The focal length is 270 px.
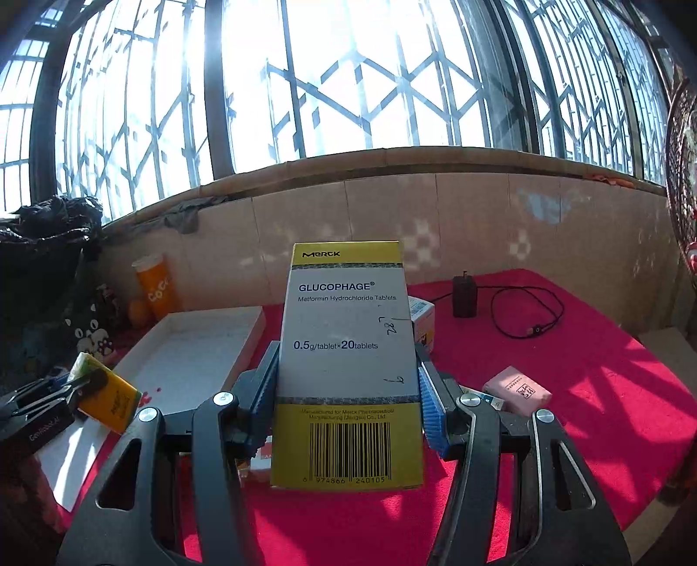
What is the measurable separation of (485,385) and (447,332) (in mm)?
157

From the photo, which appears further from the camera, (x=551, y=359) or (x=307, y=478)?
(x=551, y=359)

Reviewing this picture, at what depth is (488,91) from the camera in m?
0.571

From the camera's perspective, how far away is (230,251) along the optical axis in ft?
1.849

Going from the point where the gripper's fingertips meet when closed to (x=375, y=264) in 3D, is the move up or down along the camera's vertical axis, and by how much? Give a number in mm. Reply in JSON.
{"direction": "up", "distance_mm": 46}

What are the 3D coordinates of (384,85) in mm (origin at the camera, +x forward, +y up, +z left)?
(632, 591, -116)

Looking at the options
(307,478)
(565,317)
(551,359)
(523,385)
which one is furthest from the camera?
(565,317)

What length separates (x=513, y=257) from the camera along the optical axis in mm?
590

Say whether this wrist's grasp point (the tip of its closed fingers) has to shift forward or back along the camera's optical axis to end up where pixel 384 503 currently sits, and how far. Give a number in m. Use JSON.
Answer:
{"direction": "forward", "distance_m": 0.050}

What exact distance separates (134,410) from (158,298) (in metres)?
0.433

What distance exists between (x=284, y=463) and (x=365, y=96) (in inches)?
32.91

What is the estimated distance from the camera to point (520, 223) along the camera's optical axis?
22.05 inches

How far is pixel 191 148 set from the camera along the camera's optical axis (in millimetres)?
643

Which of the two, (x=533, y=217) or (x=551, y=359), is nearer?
(x=551, y=359)

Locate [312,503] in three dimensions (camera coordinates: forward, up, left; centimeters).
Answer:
(18.7, -20.4, 3.0)

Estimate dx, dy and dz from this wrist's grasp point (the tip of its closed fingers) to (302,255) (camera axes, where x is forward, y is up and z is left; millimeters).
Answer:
(2, 51, 22)

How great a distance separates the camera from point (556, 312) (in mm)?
385

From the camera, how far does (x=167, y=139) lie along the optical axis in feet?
2.037

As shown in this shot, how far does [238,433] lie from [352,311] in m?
0.067

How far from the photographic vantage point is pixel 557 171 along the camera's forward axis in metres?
0.550

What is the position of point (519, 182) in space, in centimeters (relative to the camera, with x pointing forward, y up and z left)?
(52.3, 25.1, -42.8)

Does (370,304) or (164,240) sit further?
(164,240)

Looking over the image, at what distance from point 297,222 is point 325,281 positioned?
45.5 cm

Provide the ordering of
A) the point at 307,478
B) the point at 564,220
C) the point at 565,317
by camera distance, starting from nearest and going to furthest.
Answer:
the point at 307,478 < the point at 565,317 < the point at 564,220

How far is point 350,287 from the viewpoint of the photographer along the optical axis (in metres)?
0.120

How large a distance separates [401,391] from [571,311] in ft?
1.616

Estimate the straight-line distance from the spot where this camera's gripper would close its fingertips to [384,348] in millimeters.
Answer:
32
